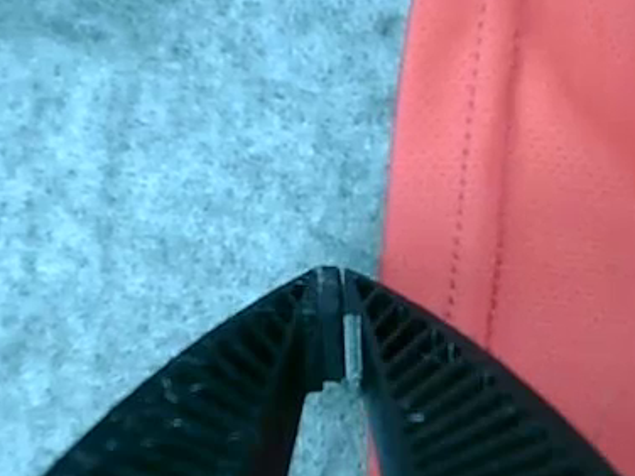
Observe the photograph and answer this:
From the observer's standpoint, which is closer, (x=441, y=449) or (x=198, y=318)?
(x=441, y=449)

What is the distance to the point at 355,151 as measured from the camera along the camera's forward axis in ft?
0.421

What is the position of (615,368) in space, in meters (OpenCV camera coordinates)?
(0.049, 0.022, 0.127)

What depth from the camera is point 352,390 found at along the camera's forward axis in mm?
135

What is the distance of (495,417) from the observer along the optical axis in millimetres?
94

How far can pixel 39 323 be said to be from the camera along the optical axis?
5.43 inches

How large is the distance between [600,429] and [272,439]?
0.059m

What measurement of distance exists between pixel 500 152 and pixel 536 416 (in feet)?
0.148

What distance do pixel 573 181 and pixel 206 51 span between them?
0.064 m

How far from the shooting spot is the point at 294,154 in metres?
0.129

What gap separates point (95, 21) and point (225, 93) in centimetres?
2.5

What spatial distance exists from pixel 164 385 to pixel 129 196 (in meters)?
0.043

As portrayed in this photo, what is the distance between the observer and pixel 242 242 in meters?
0.133

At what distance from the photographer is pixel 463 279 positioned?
125 mm

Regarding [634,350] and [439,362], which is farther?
[634,350]

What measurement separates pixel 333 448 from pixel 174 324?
3.5 centimetres

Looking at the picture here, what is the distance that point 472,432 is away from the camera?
92 millimetres

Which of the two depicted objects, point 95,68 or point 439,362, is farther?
point 95,68

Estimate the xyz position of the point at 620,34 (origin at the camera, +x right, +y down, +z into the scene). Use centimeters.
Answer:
(4.9, -3.3, 11.9)

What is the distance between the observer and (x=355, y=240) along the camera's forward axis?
0.428 ft

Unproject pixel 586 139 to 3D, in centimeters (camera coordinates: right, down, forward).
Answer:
(4.4, -1.6, 12.1)
